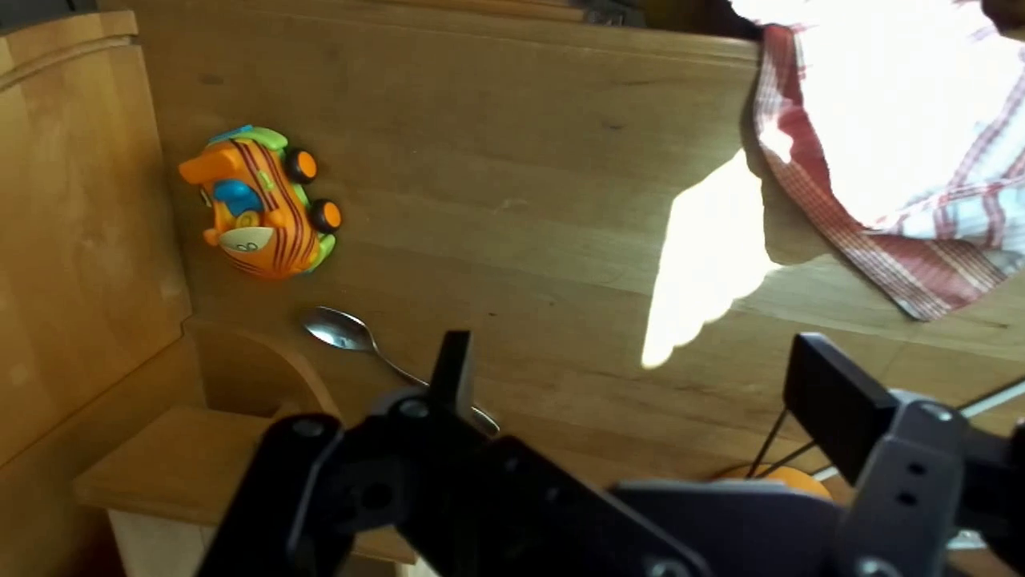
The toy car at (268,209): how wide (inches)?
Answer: About 3.8in.
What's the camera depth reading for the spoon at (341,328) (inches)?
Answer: About 20.9in.
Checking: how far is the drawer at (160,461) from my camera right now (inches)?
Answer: About 14.2in.
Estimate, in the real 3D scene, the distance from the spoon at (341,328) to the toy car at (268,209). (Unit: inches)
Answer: About 5.2in.
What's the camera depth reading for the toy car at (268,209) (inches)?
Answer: About 17.5in.
